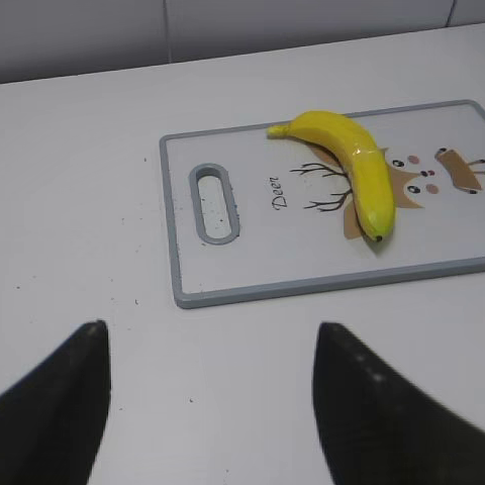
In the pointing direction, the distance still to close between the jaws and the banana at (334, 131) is 407 millimeters.
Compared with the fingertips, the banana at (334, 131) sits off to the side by 130 millimeters right.
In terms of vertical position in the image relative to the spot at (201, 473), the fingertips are further up.
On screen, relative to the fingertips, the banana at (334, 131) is higher.
